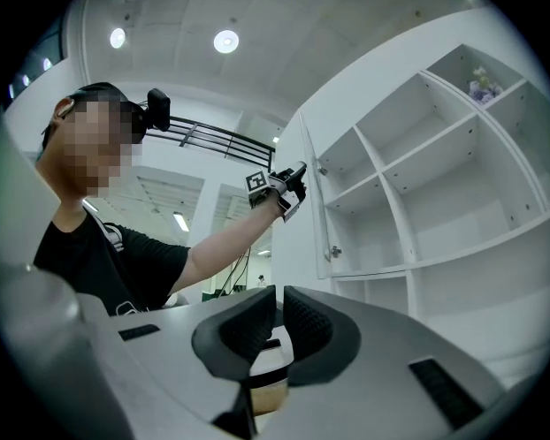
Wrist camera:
<question>Is point (296, 102) or point (366, 236) the nearer one?</question>
<answer>point (366, 236)</answer>
<question>Of point (241, 155) and point (376, 193), is the latter farther from the camera?</question>
<answer>no</answer>
<question>how about point (218, 152), is it farther than 1 metre from the camera</question>
<answer>yes</answer>
<question>Next, the distance between point (296, 102) and point (218, 152). Measure in meters. Digits only.</question>
<answer>3.91</answer>
<question>How much distance separates the camera from point (337, 165) (meters)? Digits only.</question>
<answer>0.79</answer>
